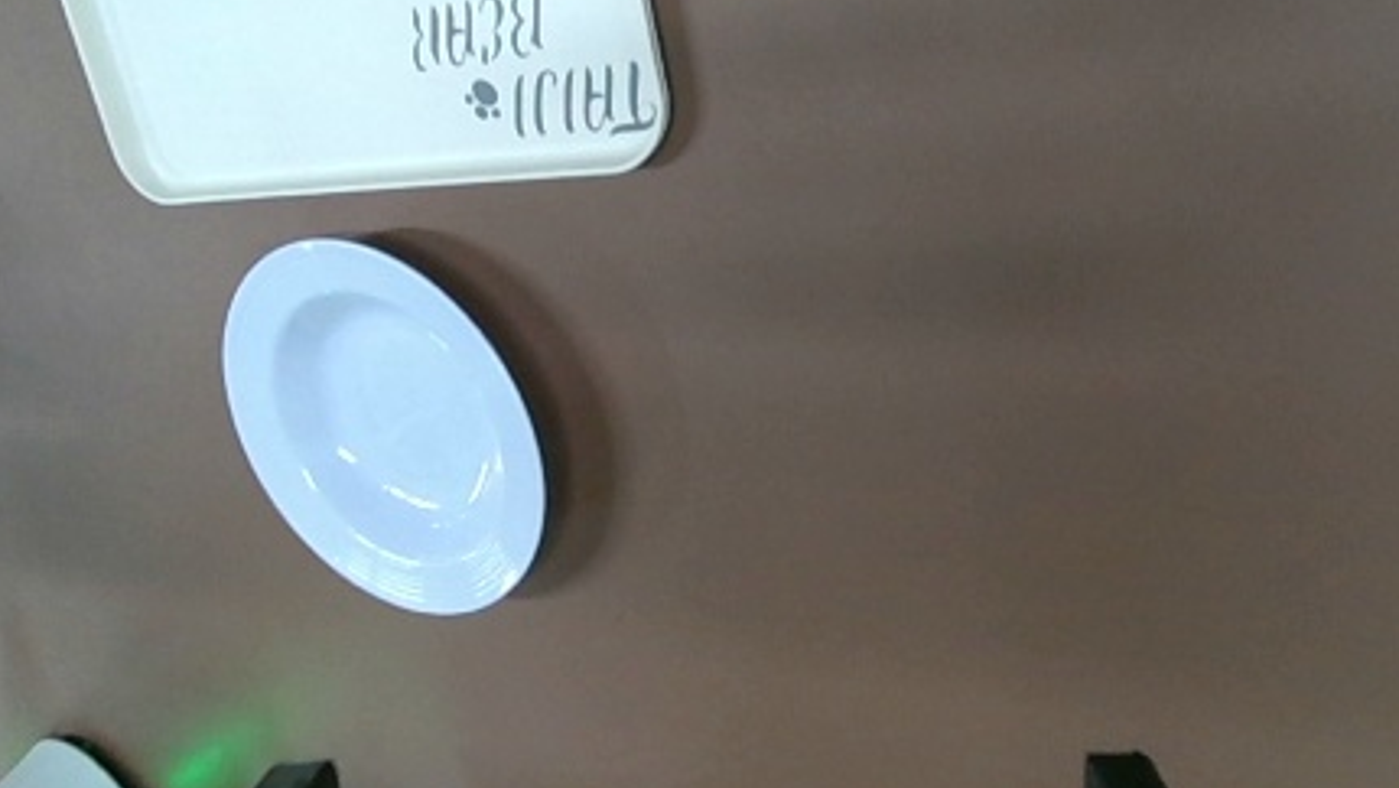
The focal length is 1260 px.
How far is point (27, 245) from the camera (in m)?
0.811
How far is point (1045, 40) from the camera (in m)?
0.471
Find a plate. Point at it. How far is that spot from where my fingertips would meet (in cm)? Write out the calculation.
Where the fingertips would meet: at (718, 776), depth ≈ 16.4 cm
Plate: at (385, 428), depth ≈ 70.2 cm
Forward = object depth - fingertip depth = 70.2 - 16.4 = 53.8 cm
Right of the fingertips ≈ -22.1 cm
Down from the fingertips ≈ 0.2 cm
Total distance = √(forward² + right² + down²) = √(53.8² + (-22.1)² + 0.2²) = 58.2 cm
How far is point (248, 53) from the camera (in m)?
0.653
